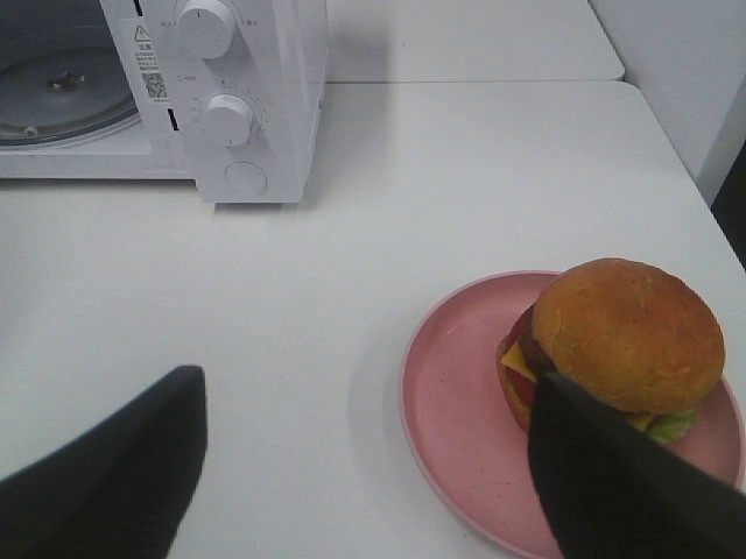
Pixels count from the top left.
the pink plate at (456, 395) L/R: right
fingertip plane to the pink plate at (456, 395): 227 millimeters
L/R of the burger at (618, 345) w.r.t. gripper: right
